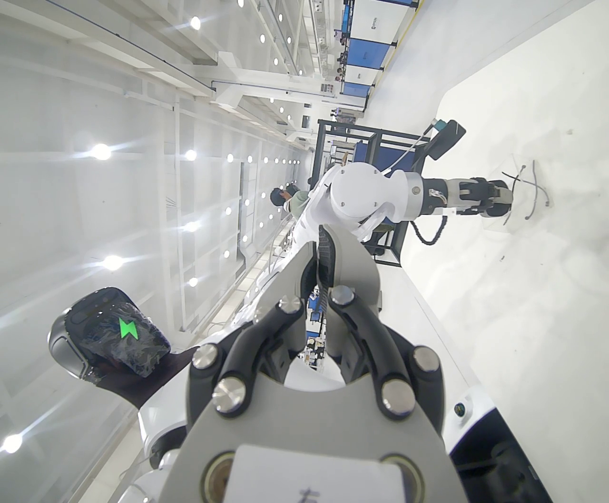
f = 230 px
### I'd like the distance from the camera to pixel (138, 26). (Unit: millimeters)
2876 millimeters

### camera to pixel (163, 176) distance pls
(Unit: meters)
3.777 meters

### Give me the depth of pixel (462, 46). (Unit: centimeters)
203.5 centimeters

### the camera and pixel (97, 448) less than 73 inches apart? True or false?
false

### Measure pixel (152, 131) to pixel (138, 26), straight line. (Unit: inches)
55.1 inches

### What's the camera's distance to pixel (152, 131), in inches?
135.2 inches

